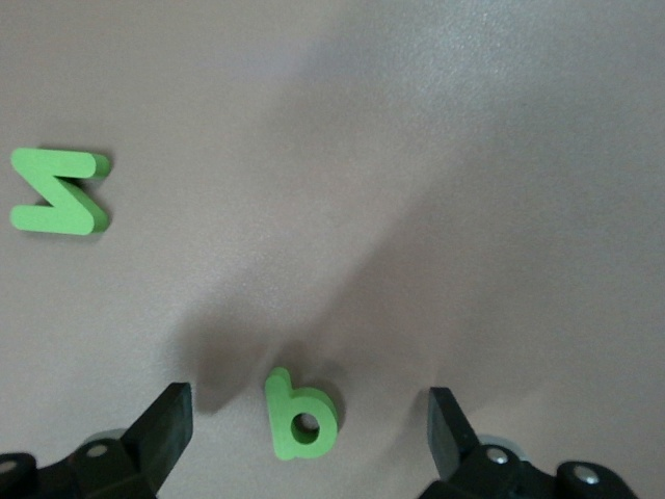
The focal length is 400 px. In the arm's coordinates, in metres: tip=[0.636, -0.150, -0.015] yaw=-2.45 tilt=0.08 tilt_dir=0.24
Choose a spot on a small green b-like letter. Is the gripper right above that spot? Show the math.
Small green b-like letter: pixel (287, 402)
Where the gripper would land: (310, 406)
Error right in the picture ≈ -0.005 m
Error up in the picture ≈ 0.009 m
Picture right, in the arm's axes = (cos(yaw), sin(yaw)) = (cos(-2.45), sin(-2.45)) = (-0.770, -0.638)
Picture up, in the arm's axes = (-sin(yaw), cos(yaw)) = (0.638, -0.770)
Move = error right × picture right + error up × picture up = -0.005 × (-0.770, -0.638) + 0.009 × (0.638, -0.770) = (0.010, -0.004) m
Goal = tip + move = (0.636, -0.150) + (0.010, -0.004) = (0.646, -0.154) m
Length of the move = √(0.010² + (-0.004)²) = 0.011 m
Lined up (within 0.02 m)? 0.011 < 0.02, so yes
